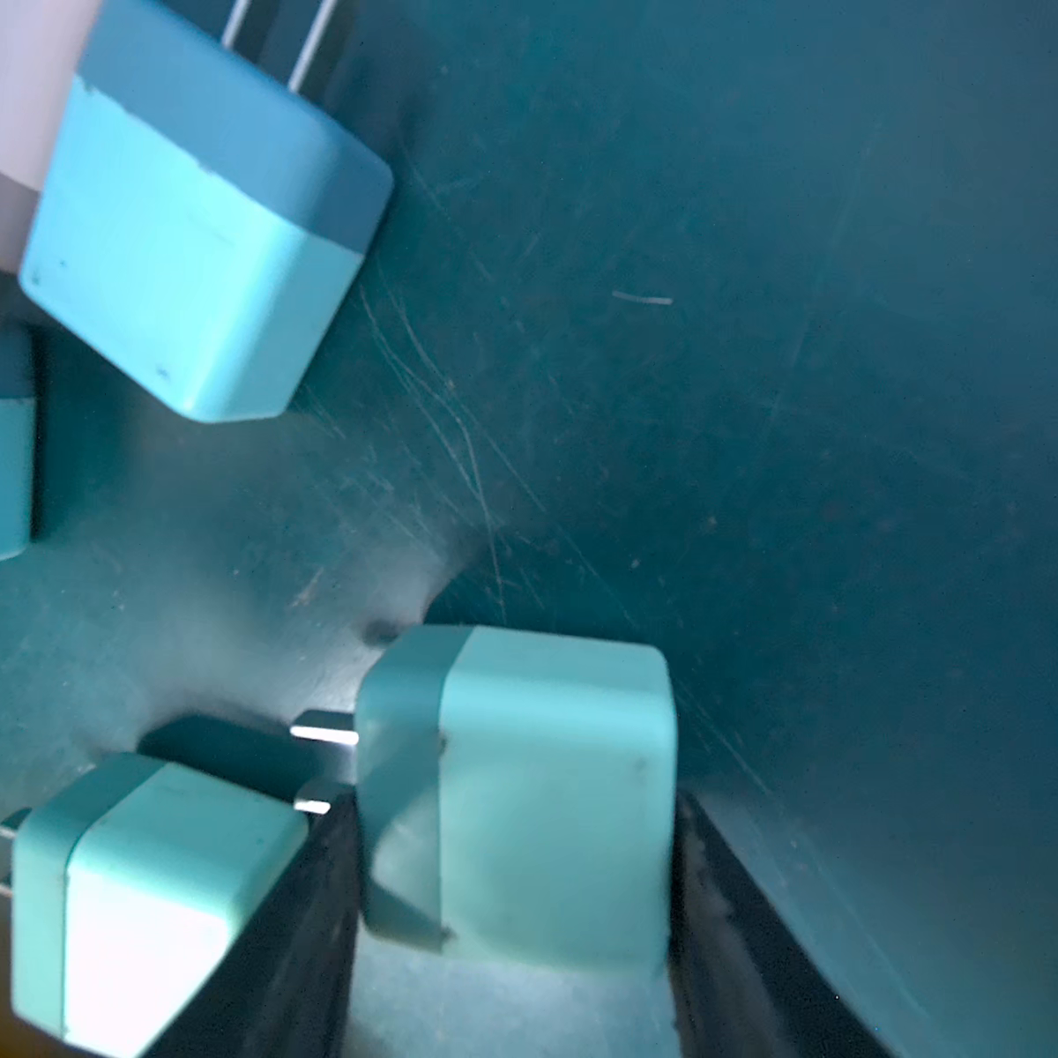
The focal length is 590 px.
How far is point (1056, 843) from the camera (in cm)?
9.0
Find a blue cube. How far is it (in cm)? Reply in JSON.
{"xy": [214, 200], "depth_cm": 8.0}
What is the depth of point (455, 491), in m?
0.105
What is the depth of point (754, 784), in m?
0.099
